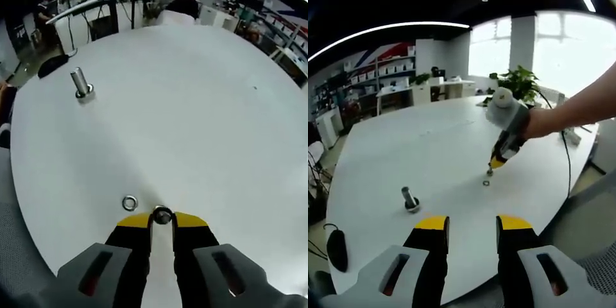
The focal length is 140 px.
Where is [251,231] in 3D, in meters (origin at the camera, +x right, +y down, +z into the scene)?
(0.144, 0.117, 0.139)

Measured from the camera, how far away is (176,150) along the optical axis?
0.18 meters

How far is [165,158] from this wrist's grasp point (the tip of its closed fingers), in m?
0.07

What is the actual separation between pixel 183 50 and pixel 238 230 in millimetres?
428

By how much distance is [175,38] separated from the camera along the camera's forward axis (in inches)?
13.05

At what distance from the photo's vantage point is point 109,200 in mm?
154

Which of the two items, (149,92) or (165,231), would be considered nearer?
(165,231)

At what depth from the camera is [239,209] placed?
0.15 metres

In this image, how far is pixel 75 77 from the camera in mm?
162

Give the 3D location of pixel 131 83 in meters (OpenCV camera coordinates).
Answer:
(-0.043, -0.130, 0.227)

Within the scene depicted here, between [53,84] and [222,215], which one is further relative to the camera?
[53,84]

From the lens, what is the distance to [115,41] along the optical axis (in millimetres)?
312

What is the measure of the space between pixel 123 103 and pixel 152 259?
0.758ft

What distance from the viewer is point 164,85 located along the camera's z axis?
22.7 cm

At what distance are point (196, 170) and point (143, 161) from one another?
2.74 inches

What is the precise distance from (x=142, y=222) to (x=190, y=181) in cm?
9.6

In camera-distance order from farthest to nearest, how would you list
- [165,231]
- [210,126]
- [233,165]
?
[210,126]
[233,165]
[165,231]

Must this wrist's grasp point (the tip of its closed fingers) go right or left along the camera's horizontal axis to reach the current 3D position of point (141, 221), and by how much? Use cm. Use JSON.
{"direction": "left", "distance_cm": 2.4}

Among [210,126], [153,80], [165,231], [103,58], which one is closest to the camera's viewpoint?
[165,231]

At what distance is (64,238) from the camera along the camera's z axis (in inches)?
5.08

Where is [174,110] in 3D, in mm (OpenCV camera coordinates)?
(32, -68, 206)

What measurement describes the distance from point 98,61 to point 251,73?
17.74 inches

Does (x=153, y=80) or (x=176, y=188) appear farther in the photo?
(x=153, y=80)

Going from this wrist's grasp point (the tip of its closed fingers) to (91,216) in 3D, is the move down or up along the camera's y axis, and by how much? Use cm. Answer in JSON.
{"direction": "down", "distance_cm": 2.3}

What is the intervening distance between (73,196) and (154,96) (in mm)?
198

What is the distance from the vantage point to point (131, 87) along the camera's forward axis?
8.81 inches

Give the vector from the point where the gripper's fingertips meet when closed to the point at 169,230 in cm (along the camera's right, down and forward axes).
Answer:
(0.3, 3.6, 1.6)
